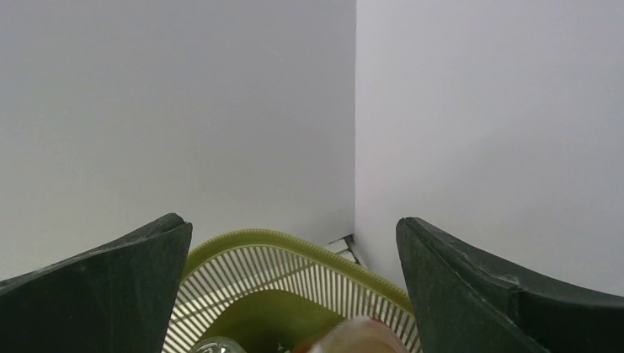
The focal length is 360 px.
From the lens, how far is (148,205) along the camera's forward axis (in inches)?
17.85

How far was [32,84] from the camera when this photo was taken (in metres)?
0.322

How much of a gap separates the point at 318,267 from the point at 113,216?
285 millimetres

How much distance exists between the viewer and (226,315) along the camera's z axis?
381mm

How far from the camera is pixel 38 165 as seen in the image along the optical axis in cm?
36.7

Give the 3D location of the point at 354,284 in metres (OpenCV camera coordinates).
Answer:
(0.036, 0.090, 0.305)

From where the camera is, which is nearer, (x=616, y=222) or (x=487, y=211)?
(x=616, y=222)

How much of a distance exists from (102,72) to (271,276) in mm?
259

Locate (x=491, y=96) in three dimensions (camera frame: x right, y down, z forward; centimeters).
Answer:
(14.0, -6.2, 28.8)

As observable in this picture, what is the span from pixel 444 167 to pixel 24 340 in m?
0.356

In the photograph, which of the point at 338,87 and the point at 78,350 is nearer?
the point at 78,350

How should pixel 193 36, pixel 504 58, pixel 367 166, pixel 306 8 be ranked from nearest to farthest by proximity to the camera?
pixel 504 58
pixel 193 36
pixel 306 8
pixel 367 166

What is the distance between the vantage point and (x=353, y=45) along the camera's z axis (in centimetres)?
43.1

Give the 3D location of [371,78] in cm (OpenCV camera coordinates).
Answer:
(7.0, -11.4, 42.8)

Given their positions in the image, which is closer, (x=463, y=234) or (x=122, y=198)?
(x=463, y=234)

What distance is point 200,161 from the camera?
1.452 feet

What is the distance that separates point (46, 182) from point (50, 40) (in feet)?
0.515

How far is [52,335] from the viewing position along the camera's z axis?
65 mm

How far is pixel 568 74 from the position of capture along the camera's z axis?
229 millimetres

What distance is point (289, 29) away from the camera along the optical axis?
39.0 cm

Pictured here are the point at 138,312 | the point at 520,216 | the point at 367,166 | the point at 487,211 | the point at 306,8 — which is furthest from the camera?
the point at 367,166

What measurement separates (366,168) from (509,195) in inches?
9.10

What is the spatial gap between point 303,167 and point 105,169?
248 mm
